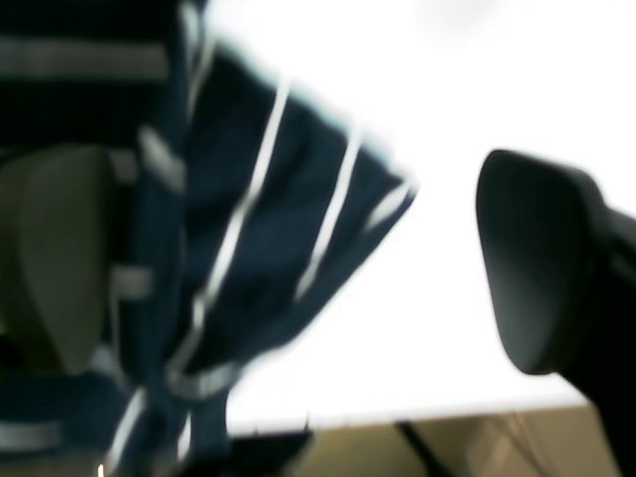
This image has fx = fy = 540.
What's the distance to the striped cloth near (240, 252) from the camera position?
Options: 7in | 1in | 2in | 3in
7in
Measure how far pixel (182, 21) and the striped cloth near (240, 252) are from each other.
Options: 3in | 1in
3in
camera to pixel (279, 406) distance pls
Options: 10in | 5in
10in
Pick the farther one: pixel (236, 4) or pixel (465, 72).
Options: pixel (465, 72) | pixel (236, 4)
pixel (465, 72)
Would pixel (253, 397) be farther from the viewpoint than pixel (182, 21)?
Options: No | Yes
Yes
